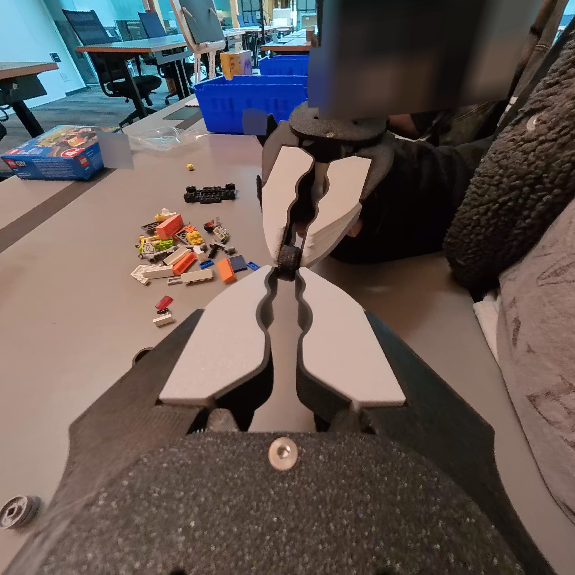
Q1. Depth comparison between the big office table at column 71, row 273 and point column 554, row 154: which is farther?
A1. the big office table at column 71, row 273

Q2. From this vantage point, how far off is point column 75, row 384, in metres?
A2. 0.195 metres

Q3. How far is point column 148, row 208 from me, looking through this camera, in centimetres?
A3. 38.1 centimetres

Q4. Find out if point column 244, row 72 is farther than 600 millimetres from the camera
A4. yes

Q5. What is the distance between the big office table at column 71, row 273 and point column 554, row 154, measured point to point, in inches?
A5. 17.9 inches

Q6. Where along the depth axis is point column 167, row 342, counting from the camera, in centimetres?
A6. 7.9 centimetres

